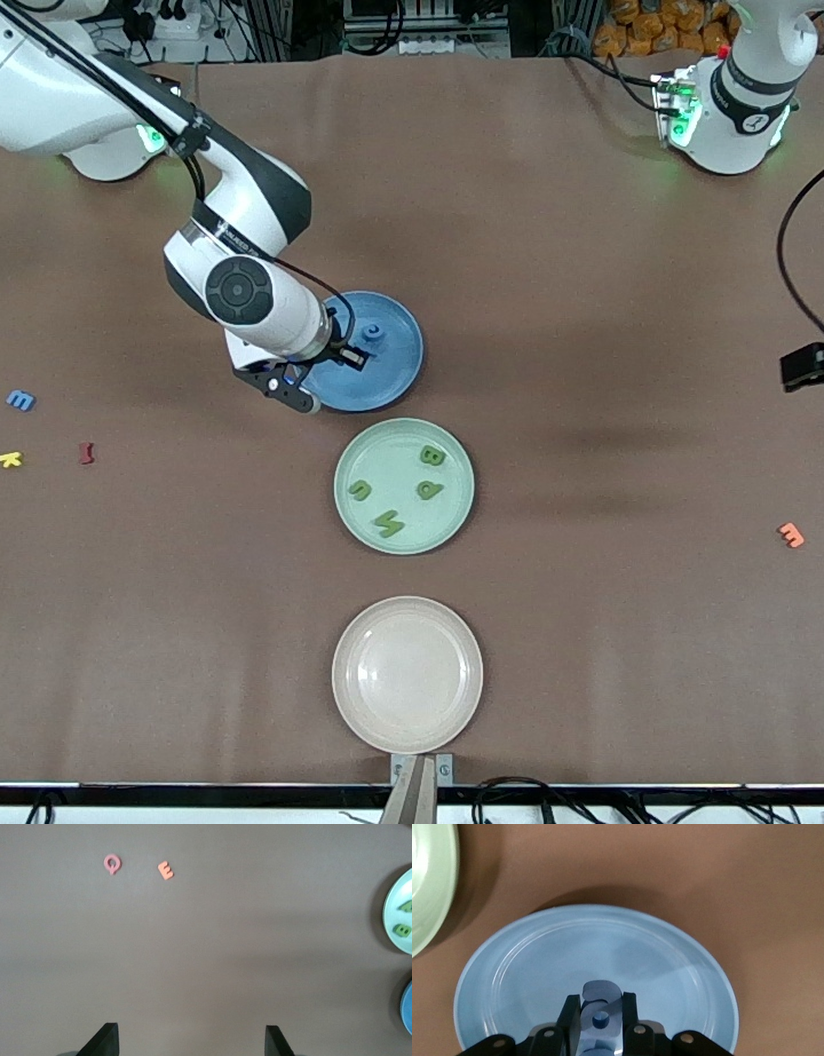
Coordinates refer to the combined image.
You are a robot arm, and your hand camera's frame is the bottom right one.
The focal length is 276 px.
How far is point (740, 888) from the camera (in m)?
0.18
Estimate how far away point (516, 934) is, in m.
0.18
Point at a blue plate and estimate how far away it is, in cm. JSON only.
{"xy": [663, 957], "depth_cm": 19.1}
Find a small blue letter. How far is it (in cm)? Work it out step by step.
Location: (601, 1019)
Opposite edges: (601, 981), (601, 1038)
Apparent span = 1038 - 981 = 57 px
Actual span ~ 3.1 cm
Distance = focal length * actual span / apparent span = 276 * 3.1 / 57 = 15.0 cm
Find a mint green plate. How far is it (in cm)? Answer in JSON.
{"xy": [419, 893], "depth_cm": 17.4}
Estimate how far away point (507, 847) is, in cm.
17.4
